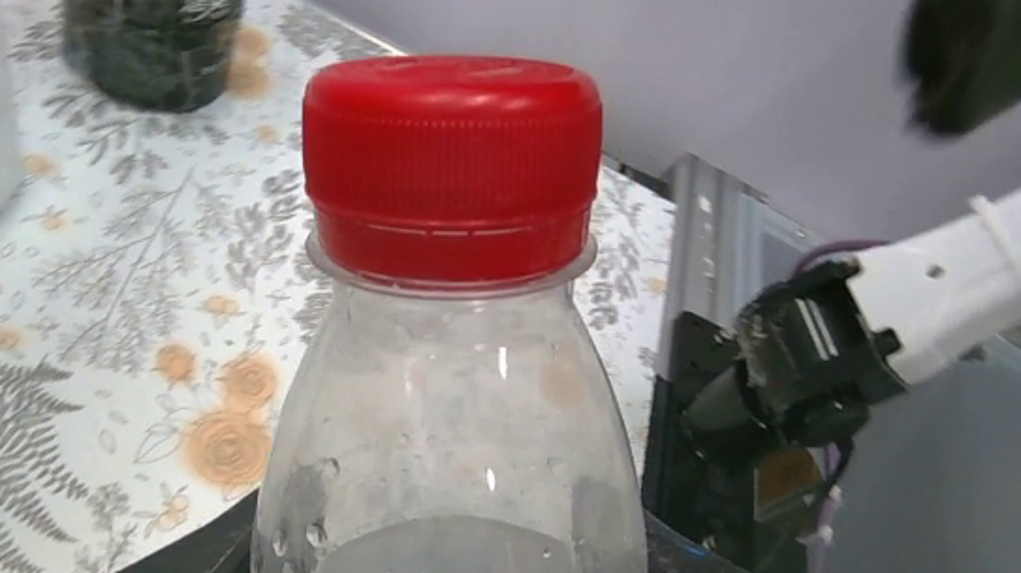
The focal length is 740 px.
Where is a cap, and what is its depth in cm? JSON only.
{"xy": [450, 164], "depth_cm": 6.7}
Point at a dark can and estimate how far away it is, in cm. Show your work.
Location: (153, 15)
Opposite edges: (64, 25), (237, 25)
Span in pixels = 237 - 64 = 173 px
True span ≈ 9.8 cm
Depth = focal length · true span / span in pixels = 740 · 9.8 / 173 = 41.9 cm
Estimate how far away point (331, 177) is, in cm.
7.2
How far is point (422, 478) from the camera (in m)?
0.08
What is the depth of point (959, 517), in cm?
57.7
